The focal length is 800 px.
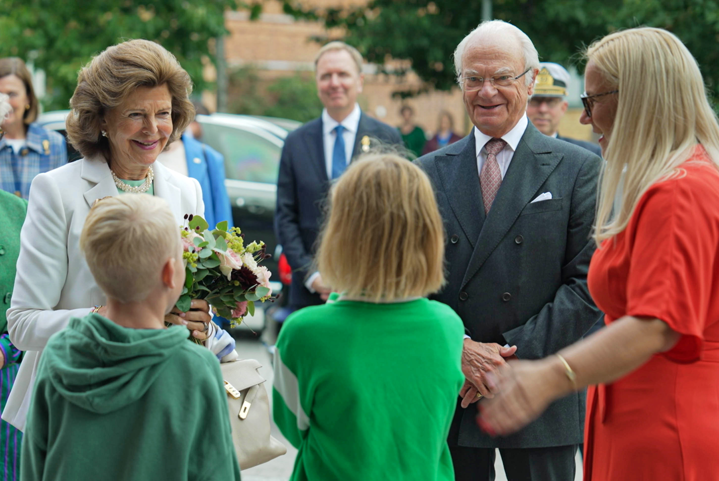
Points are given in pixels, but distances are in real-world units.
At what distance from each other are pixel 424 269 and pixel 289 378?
1.64 ft

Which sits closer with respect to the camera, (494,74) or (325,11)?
(494,74)

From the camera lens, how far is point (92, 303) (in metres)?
2.86

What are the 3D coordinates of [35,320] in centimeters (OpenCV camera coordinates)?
(-111, 27, 275)

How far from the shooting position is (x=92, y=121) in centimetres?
305

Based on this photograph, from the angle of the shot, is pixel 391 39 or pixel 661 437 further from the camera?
pixel 391 39

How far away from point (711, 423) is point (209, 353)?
4.73ft

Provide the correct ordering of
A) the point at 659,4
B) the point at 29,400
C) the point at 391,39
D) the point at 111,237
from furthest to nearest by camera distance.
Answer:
the point at 391,39 → the point at 659,4 → the point at 29,400 → the point at 111,237

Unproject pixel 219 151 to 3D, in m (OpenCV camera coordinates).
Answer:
(-1.69, -1.08, 9.70)

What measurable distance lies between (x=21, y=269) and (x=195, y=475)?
41.7 inches

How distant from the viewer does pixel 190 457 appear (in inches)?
88.7

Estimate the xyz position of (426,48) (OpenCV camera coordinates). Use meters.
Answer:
(1.10, -3.15, 13.13)

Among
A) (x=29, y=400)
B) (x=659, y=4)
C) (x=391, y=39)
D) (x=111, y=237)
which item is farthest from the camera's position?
(x=391, y=39)

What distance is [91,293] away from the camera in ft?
9.36

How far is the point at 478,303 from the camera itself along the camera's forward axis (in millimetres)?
3215

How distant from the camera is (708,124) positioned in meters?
2.33

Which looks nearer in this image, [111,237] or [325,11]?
[111,237]

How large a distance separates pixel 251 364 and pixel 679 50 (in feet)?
5.68

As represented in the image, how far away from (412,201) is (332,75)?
3823mm

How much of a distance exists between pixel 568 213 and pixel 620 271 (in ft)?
2.92

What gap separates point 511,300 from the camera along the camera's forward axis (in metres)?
3.20

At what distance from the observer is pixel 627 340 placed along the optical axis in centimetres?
218

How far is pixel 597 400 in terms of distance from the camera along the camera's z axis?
8.45ft
